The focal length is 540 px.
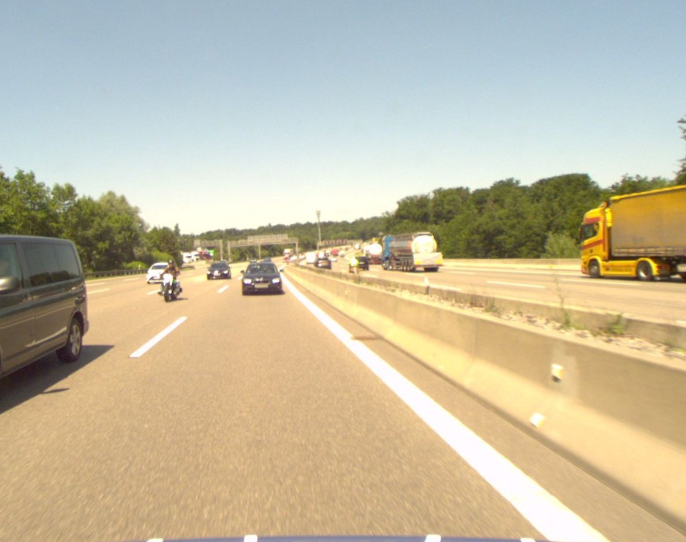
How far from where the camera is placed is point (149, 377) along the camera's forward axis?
24.3 ft

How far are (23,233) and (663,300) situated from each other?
58.4 m

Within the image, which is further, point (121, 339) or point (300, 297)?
point (300, 297)

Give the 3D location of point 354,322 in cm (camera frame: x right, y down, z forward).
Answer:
(9, 119, 1280)

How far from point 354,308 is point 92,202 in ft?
232

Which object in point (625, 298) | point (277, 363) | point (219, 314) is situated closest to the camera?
point (277, 363)

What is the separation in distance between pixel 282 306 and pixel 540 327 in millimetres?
11768

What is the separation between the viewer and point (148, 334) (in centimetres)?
1163

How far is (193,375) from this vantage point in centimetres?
758

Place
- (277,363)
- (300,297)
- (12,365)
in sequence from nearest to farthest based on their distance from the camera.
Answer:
(12,365), (277,363), (300,297)

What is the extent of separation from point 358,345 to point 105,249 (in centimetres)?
7183

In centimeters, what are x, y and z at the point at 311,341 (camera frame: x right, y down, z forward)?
(-76, 138, 1071)

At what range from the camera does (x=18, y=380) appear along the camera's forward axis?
583 centimetres

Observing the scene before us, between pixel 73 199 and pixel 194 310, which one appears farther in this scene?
pixel 73 199

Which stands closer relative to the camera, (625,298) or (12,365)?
(12,365)

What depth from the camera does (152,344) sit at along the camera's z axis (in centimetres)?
1039

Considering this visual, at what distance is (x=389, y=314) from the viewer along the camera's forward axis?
10.2m

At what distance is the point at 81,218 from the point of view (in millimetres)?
66726

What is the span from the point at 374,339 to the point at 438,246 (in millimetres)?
36681

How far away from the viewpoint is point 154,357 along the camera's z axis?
29.3 feet

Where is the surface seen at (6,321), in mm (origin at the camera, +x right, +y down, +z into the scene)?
(-3876, 583, 5572)

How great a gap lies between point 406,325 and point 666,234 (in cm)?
2077

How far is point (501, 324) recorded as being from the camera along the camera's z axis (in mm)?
8346
